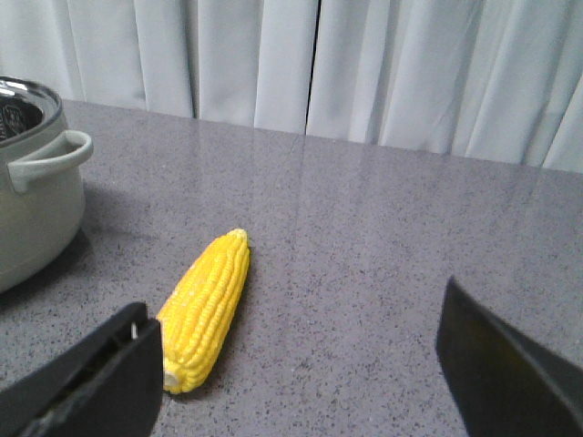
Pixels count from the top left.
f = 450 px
If the arm on the image's right takes whichever of the two is further right, which does it take, the lid or the corn?
the corn
Pushing the corn over toward the lid: right or left, camera view?
left
Relative to the pot at (43,154), is the camera's pointing error a rightward one?
yes
